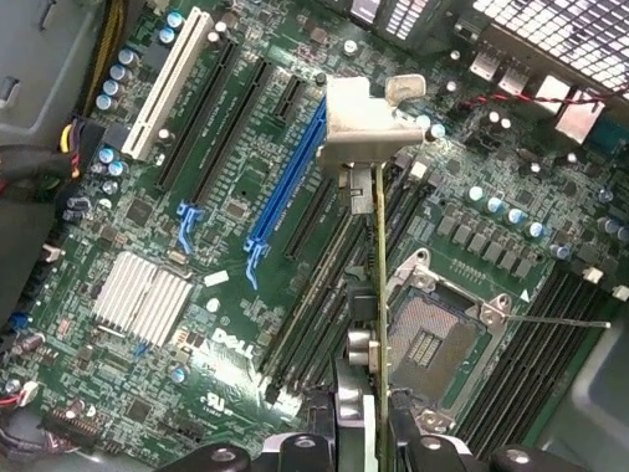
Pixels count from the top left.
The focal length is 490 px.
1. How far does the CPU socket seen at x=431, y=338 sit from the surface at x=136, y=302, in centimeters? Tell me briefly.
Between the surface at x=136, y=302 and the CPU socket seen at x=431, y=338, the distance is 17.1 cm.
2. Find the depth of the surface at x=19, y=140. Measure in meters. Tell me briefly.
From the viewpoint of this photo, the surface at x=19, y=140 is 0.241 m away.
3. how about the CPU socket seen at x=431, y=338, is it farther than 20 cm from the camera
yep
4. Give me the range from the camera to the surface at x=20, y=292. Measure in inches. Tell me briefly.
The surface at x=20, y=292 is at a depth of 10.2 in.
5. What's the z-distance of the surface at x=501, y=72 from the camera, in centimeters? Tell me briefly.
The z-distance from the camera to the surface at x=501, y=72 is 26.6 cm.
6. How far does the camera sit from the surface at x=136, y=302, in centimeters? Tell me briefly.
The surface at x=136, y=302 sits 27.5 cm from the camera.
